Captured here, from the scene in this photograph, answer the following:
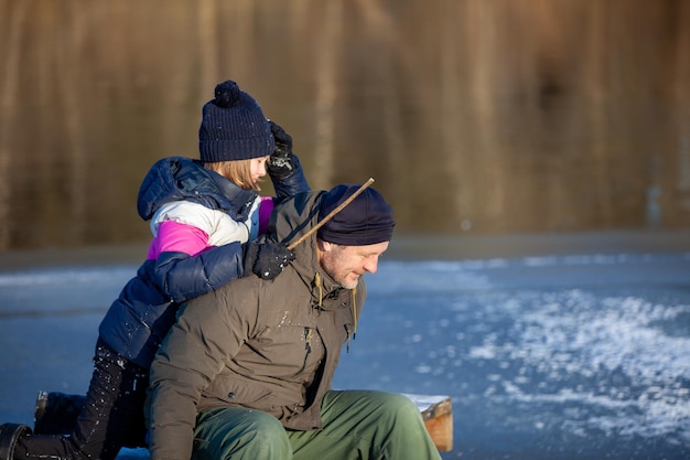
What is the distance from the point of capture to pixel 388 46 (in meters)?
49.4

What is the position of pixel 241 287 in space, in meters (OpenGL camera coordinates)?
(-0.30, -0.17, -7.16)

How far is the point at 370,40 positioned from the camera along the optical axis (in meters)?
51.6

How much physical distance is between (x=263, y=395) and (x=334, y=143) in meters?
20.7

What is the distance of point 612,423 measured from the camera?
10.4m

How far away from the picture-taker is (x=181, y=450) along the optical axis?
6.84 meters

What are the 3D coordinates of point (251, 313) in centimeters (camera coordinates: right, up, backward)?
(-27, -24, -716)

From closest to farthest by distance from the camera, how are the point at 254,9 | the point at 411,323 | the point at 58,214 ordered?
the point at 411,323
the point at 58,214
the point at 254,9

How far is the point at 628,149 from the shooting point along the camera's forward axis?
2769 centimetres

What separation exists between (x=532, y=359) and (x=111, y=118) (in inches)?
777

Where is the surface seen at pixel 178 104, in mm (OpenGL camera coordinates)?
(-2314, 1742, -34094)

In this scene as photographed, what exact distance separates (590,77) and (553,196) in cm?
2008

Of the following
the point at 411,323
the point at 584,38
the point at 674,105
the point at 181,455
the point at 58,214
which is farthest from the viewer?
the point at 584,38

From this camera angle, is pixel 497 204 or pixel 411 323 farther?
pixel 497 204

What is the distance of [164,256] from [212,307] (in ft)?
0.90

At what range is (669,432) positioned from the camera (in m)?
10.1

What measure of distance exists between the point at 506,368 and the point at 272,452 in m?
5.29

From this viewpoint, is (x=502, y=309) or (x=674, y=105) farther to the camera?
(x=674, y=105)

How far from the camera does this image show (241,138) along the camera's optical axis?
821 centimetres

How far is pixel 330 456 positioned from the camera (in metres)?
7.46

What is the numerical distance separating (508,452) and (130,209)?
1145 cm

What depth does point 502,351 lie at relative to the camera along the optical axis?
12570 mm

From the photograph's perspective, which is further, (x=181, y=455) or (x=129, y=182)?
(x=129, y=182)
